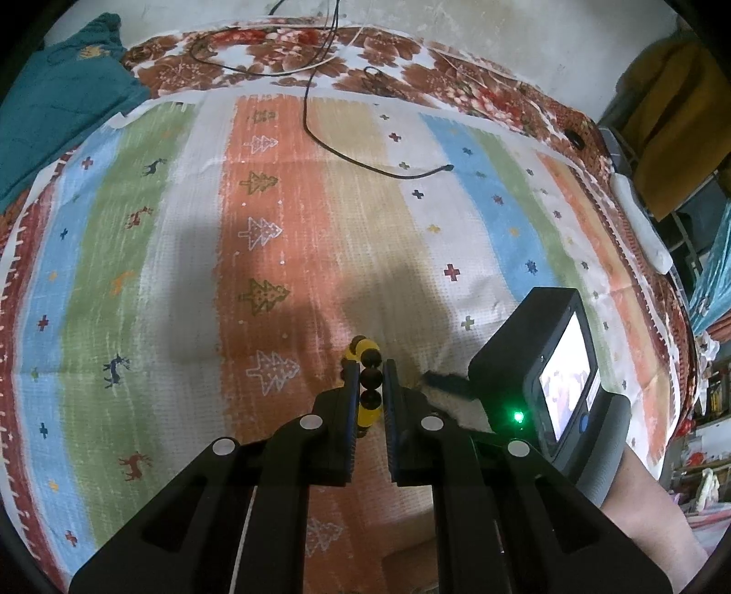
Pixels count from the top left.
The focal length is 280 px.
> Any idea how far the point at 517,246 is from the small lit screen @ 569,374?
0.284 metres
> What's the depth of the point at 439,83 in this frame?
0.503 metres
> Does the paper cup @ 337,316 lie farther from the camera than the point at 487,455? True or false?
No paper cup in view, so I can't say.
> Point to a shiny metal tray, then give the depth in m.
I can't see the shiny metal tray here.
